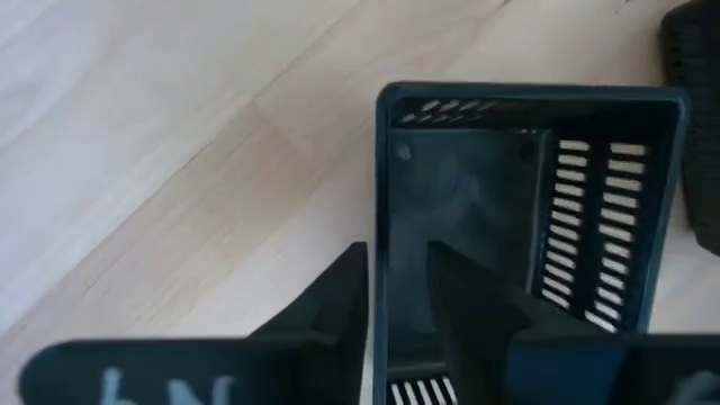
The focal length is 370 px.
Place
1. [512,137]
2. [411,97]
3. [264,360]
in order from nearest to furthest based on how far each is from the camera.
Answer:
[264,360] → [411,97] → [512,137]

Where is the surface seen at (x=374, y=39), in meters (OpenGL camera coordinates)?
(0.006, 0.070, -0.158)

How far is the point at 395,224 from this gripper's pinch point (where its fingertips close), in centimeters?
6.5

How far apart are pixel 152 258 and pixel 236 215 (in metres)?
0.042

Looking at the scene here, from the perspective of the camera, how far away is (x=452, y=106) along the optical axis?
123 millimetres

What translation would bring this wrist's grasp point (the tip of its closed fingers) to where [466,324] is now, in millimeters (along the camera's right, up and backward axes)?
(11, -7, 34)

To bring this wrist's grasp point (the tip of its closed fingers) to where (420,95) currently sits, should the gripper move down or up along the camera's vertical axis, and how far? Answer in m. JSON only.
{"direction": "up", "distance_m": 0.051}

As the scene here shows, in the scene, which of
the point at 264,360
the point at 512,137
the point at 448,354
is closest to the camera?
the point at 264,360

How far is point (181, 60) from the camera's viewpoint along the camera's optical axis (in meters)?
0.148

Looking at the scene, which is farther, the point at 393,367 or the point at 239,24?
the point at 393,367

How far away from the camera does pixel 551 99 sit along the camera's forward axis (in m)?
0.116

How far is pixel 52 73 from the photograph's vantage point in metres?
0.142

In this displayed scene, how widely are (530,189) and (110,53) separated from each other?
19.3 centimetres

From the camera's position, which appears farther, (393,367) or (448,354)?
(393,367)

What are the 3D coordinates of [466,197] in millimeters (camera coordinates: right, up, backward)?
(51, 3, -176)

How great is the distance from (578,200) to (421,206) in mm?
72

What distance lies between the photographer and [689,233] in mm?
205

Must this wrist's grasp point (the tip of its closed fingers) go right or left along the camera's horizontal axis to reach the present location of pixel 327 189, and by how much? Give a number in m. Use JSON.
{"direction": "left", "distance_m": 0.025}

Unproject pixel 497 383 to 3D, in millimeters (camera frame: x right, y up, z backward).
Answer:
(24, -31, -63)

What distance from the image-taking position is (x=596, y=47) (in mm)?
174

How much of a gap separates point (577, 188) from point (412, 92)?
0.369 ft

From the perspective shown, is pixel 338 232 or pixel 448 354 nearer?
pixel 448 354

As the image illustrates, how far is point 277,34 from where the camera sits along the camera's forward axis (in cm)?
15.2

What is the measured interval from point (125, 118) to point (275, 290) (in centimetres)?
9.8

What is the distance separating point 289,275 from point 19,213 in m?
0.114

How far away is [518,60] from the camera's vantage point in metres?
0.170

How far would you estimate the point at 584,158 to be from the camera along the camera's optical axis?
165 mm
